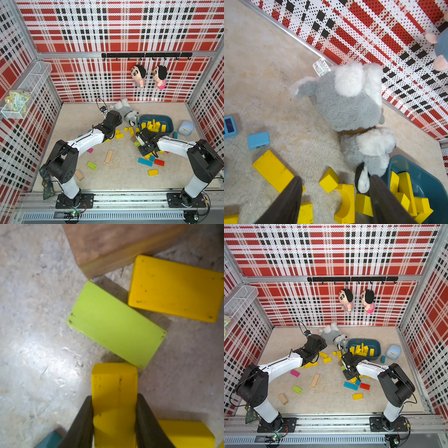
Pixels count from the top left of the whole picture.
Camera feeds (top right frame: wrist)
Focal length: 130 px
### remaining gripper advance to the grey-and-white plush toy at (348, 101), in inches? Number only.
6.2

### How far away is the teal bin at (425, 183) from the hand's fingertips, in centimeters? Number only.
41.8

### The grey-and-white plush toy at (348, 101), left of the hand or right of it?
right

